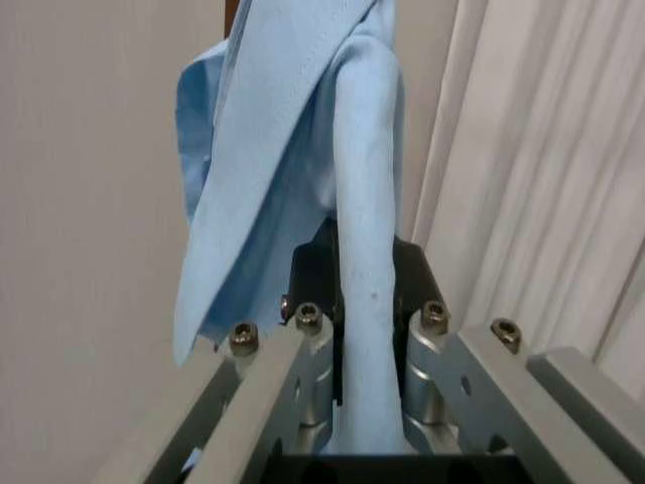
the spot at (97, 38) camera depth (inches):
14
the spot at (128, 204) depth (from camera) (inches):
16
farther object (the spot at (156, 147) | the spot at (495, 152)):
spot at (495, 152)
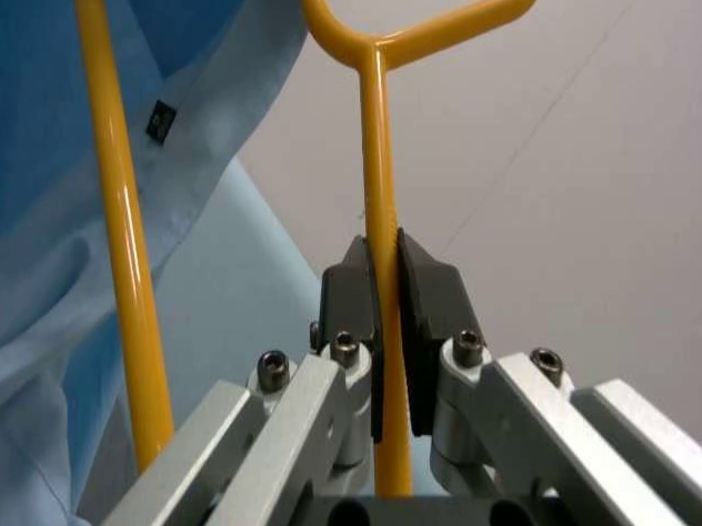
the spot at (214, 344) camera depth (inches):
26
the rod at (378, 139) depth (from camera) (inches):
5
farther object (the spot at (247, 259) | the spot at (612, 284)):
spot at (247, 259)
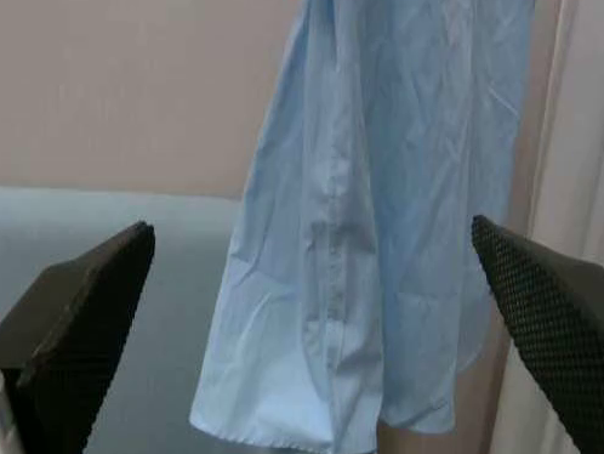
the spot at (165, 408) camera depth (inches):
25
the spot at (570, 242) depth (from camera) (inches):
30
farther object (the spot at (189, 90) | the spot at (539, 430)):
spot at (539, 430)
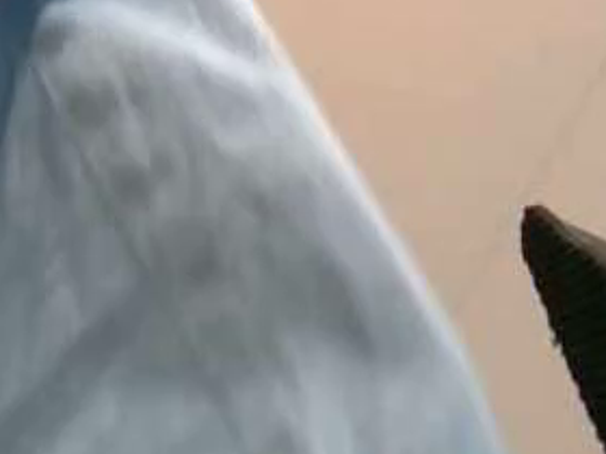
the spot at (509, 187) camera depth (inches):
27
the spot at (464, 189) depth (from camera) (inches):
28
